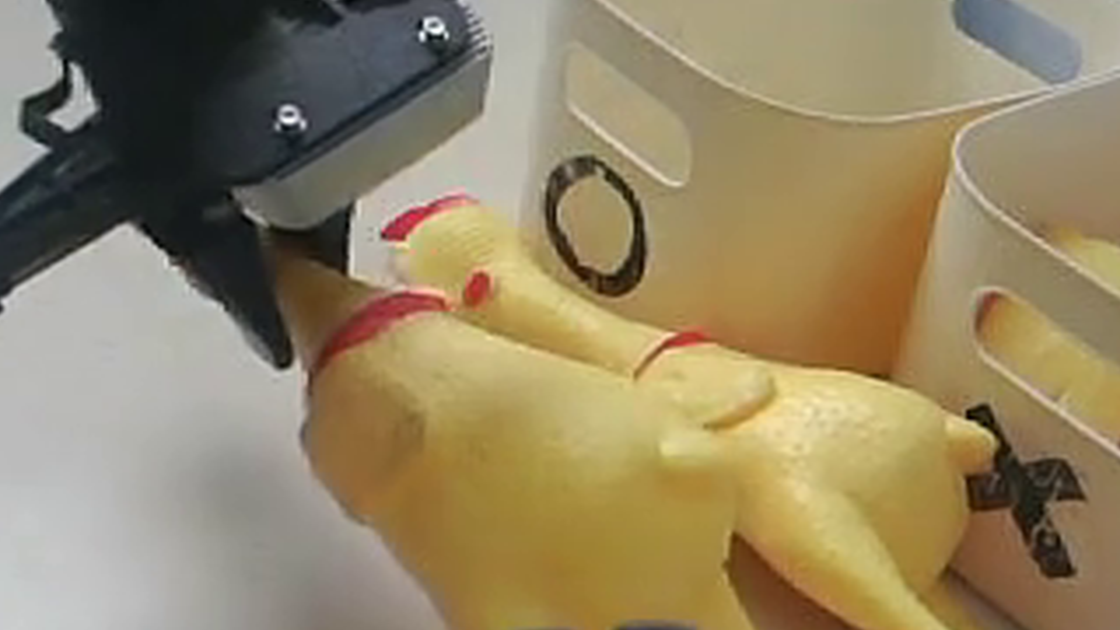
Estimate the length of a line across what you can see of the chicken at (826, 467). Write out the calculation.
Actual span ≈ 7.1 cm
Edge pixels: (761, 554), (888, 386)
Apparent span = sqrt((888 - 761)^2 + (554 - 386)^2) = 211 px
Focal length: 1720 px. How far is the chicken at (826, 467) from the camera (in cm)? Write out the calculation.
Depth = focal length * actual span / apparent span = 1720 * 7.1 / 211 = 57.9 cm
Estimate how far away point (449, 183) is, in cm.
78.8
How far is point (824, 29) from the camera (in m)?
0.82
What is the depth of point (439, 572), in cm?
41.1
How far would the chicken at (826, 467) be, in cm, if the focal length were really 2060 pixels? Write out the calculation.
Depth = focal length * actual span / apparent span = 2060 * 7.1 / 211 = 69.3 cm
